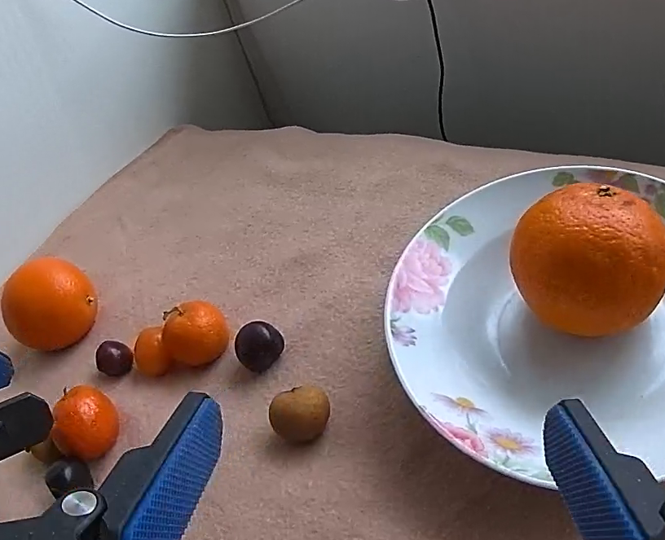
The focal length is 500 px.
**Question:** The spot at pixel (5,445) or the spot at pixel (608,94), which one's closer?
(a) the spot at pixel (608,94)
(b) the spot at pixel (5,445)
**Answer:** b

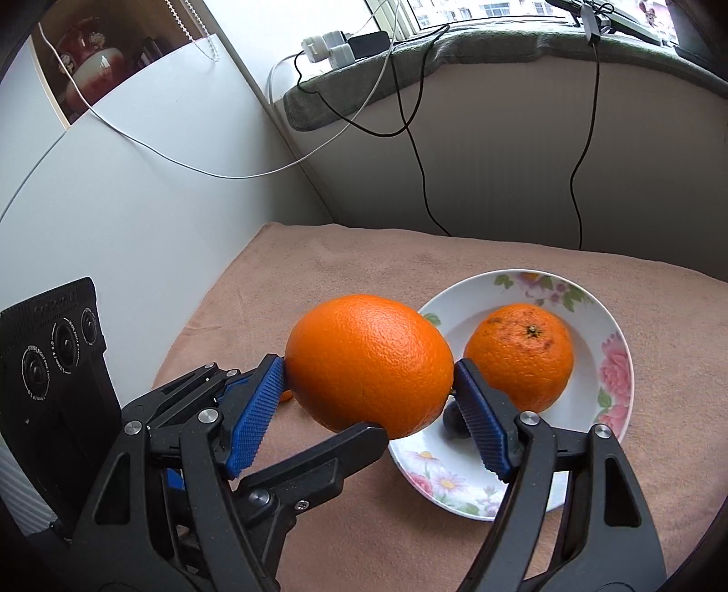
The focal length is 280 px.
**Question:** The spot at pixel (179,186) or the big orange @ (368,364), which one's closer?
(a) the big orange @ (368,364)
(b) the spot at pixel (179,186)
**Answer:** a

